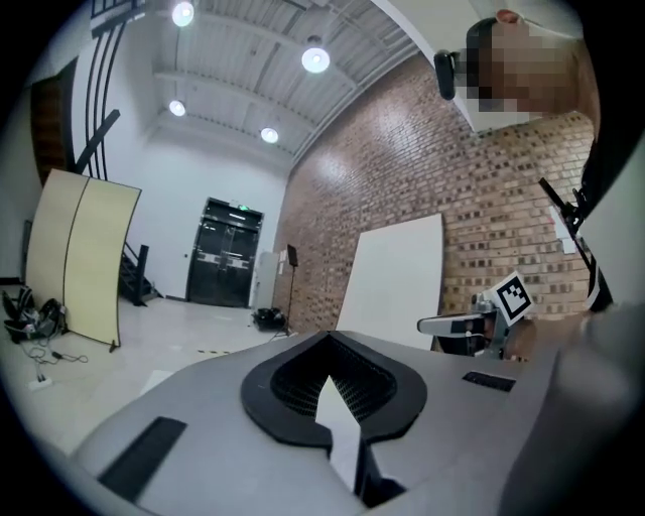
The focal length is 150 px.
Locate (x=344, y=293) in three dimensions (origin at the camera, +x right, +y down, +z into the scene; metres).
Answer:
(0.229, 0.462, 1.842)

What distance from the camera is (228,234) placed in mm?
4361

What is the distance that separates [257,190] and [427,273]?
559.5 centimetres

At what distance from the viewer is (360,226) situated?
6.061 feet

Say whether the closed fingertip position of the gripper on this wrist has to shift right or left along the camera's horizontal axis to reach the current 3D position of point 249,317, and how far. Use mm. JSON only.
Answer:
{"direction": "left", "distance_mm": 2002}

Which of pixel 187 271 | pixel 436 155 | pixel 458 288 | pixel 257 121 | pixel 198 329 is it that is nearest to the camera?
pixel 458 288

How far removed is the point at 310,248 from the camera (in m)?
2.780

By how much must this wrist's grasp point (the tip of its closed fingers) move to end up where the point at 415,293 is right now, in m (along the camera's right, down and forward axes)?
(0.625, 0.209, 0.855)

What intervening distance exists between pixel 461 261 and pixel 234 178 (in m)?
6.019

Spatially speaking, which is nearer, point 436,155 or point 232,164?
point 436,155

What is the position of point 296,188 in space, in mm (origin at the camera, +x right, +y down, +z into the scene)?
(-873, -2054, 4355)

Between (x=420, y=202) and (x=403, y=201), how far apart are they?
191 millimetres

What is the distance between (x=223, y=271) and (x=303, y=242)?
120.20 inches

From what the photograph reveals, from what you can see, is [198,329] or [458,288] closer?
[458,288]

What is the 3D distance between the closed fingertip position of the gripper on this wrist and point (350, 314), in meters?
1.365

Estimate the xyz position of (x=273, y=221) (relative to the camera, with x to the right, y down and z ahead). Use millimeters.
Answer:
(-1858, -1265, 5212)

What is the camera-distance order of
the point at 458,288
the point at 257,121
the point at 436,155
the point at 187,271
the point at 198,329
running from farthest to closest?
the point at 257,121
the point at 187,271
the point at 198,329
the point at 436,155
the point at 458,288

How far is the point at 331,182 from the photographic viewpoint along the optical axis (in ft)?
8.830

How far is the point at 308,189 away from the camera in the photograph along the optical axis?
352.2 cm

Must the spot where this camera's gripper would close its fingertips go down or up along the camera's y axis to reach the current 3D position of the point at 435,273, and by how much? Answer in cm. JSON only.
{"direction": "down", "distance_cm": 6.3}

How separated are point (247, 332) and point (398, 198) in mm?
3338

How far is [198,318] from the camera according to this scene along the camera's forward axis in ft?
8.450

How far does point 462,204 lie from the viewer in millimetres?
924

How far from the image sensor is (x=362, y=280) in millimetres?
1429

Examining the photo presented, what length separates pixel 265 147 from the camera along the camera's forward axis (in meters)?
4.998

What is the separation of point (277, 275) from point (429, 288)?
3.792 metres
